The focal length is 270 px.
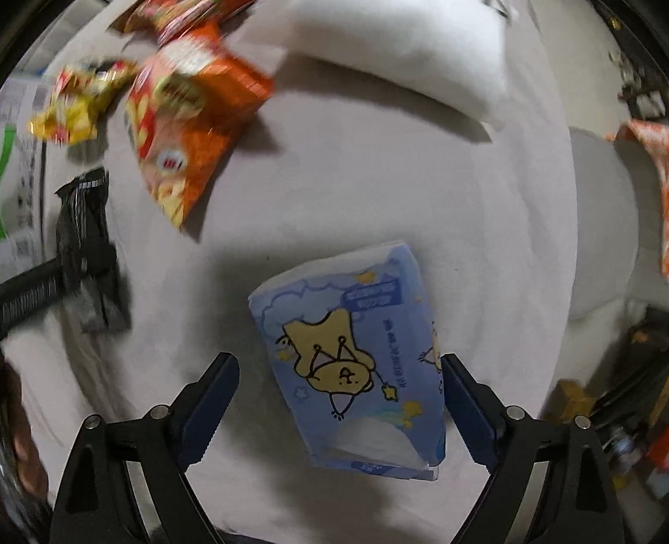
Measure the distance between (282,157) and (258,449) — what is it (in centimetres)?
13.0

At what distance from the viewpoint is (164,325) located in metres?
0.10

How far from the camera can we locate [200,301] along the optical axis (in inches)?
3.96

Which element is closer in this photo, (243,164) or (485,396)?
(485,396)

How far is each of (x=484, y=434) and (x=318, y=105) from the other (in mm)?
134

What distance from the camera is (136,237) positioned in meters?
0.10

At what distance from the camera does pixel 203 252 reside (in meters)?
0.10

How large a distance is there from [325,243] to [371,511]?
0.15 m

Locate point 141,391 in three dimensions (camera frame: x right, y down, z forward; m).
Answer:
(-0.100, 0.060, 0.101)

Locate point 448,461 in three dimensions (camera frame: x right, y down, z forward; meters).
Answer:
(0.058, 0.095, 0.101)

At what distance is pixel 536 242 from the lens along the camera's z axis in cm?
9.8

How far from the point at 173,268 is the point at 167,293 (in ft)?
0.04

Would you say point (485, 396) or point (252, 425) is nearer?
point (485, 396)

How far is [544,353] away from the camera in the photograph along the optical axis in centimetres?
9.7

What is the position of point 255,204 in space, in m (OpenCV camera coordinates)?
(-0.031, -0.027, 0.100)

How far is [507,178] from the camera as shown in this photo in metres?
0.10

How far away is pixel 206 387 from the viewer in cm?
7.8

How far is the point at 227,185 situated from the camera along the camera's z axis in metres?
0.10

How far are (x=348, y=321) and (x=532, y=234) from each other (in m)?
0.10

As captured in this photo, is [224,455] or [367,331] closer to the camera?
[367,331]

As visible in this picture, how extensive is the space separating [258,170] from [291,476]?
0.472 feet
